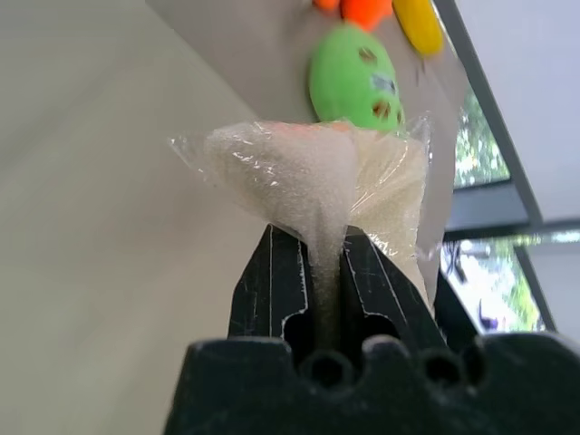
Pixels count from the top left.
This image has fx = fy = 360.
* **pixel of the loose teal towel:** Not found
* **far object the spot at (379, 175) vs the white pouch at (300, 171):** The spot at (379, 175)
